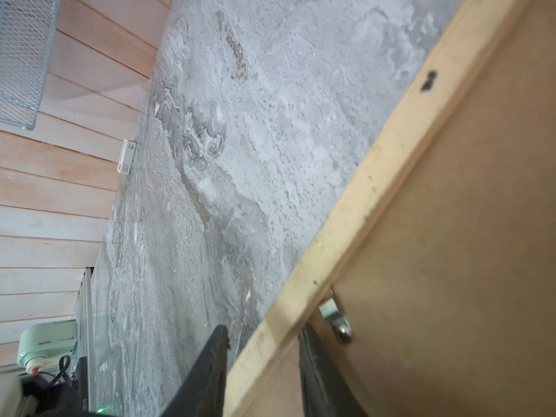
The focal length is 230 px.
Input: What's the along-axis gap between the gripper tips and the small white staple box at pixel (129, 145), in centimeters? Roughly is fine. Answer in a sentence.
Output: Only counting the approach direction, the small white staple box at pixel (129, 145) is forward of the fingertip plane by 35 centimeters.
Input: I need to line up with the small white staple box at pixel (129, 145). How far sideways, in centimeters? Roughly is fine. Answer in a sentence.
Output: Seen from the wrist camera, the small white staple box at pixel (129, 145) is offset from the fingertips by 23 centimeters to the left.
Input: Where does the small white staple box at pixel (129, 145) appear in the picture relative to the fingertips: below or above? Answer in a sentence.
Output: In the picture, the small white staple box at pixel (129, 145) is above the fingertips.
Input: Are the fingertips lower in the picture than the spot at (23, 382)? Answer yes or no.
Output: No.
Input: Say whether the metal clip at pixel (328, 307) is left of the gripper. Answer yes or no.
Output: No.
